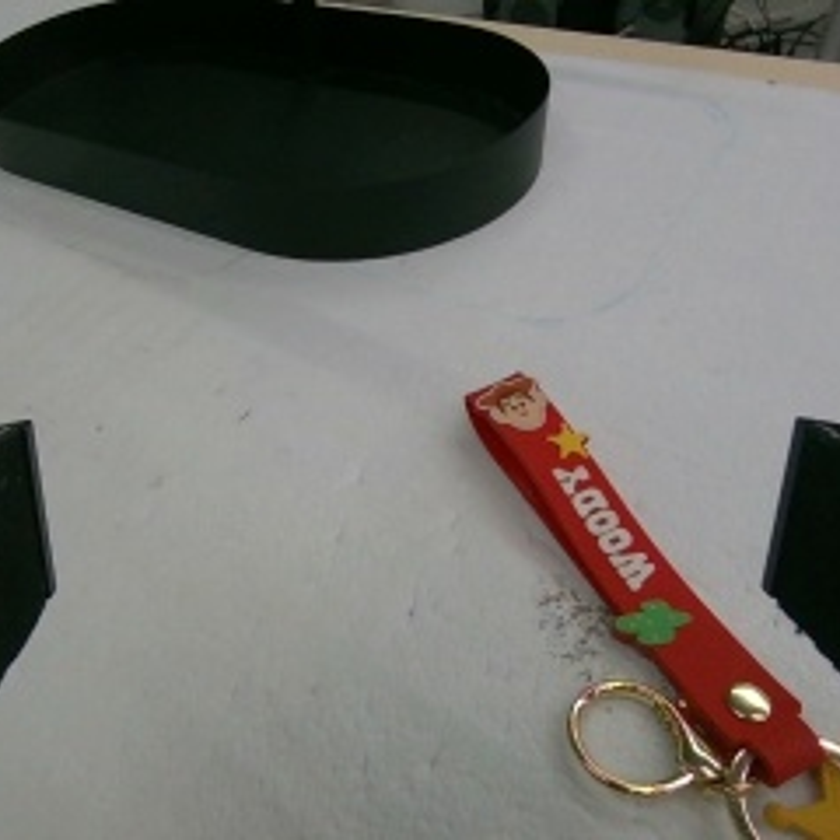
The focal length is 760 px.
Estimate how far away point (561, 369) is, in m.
0.223
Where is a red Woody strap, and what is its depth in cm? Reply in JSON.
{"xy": [740, 705], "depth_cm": 14.2}
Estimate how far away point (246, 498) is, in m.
0.203
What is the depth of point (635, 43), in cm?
42.9
